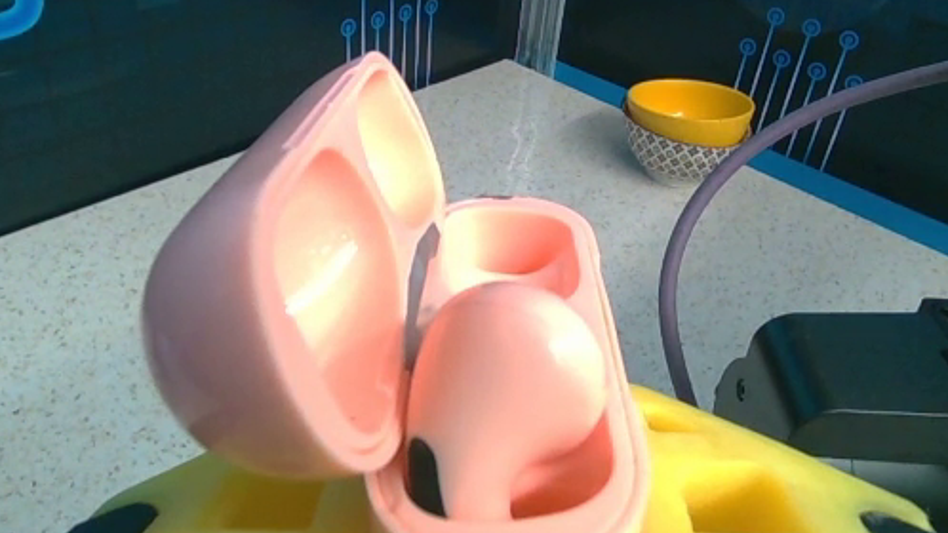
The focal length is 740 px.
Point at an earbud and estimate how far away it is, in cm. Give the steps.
Position in the image: (509, 387)
Endpoints: (408, 401), (606, 401)
Size in the image = 606 - 408 = 198 px
Real size: about 1.5 cm
Distance from the camera = focal length * real size / size in the image = 740 * 1.5 / 198 = 5.6 cm
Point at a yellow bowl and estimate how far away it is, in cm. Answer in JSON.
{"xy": [691, 101], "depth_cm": 69.9}
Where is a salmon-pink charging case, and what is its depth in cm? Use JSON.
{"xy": [252, 372], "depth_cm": 4.5}
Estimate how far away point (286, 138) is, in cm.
6.3
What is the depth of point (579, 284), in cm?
8.2
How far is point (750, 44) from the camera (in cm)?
76.0
